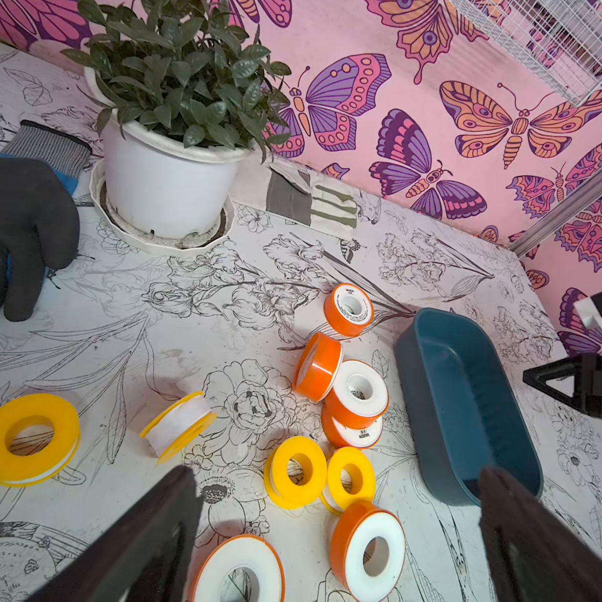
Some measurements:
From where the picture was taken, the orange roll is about 27.2 cm away.
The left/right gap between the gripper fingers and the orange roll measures 7.8 cm left.
